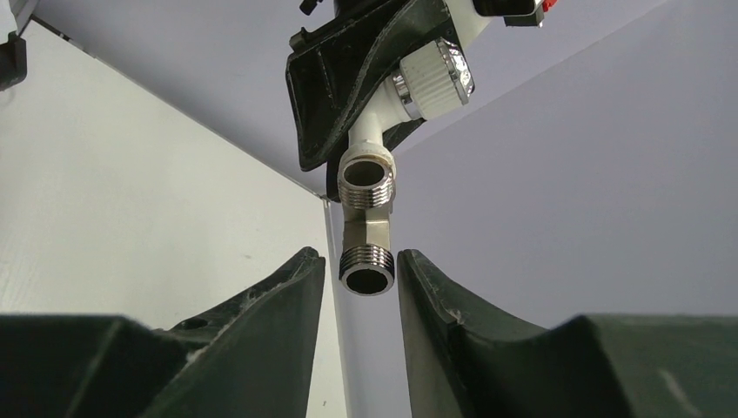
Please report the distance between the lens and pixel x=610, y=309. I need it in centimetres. Approximately 61.8 centimetres
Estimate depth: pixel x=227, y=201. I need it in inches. Approximately 29.8 inches
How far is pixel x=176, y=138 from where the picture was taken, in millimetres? Approximately 714 millimetres
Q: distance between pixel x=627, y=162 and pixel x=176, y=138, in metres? Approximately 0.845 metres
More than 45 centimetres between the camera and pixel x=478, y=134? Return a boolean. True
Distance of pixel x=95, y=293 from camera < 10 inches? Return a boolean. False
